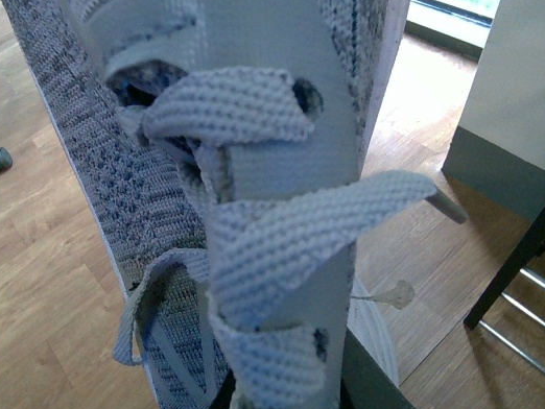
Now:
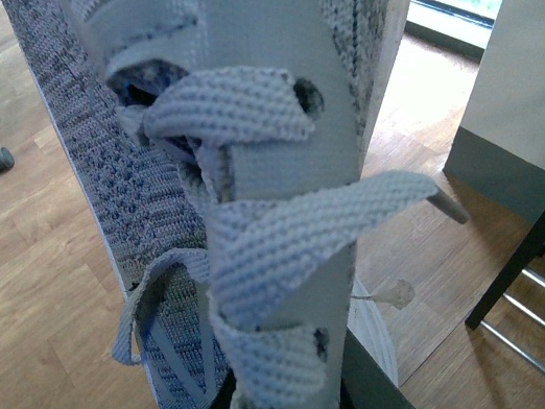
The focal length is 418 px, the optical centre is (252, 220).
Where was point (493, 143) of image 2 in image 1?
[491, 142]
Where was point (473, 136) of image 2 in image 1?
[471, 135]
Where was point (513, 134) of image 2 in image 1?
[511, 133]
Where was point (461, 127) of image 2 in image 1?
[460, 127]
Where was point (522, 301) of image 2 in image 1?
[521, 300]
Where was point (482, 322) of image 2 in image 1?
[481, 322]
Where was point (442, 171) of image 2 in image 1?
[440, 171]
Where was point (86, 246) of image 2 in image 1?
[84, 246]
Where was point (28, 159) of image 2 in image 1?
[27, 159]
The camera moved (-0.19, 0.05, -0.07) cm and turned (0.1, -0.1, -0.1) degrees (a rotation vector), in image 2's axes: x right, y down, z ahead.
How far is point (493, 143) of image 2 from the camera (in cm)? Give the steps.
Match in image 1: (491, 142)
Lens distortion: small
Without the rotation = (491, 142) rotated by (-0.1, 0.1, 0.1) degrees = (492, 143)
Disparity in x = 492 - 493 = -1 px, too small to triangulate
Estimated depth ≈ 65.6 cm
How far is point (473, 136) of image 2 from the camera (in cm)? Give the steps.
Match in image 1: (471, 135)
Lens distortion: small
Without the rotation = (471, 135) rotated by (-0.1, 0.1, 0.1) degrees = (472, 136)
Disparity in x = 472 - 473 = -1 px, too small to triangulate
Estimated depth ≈ 67.7 cm
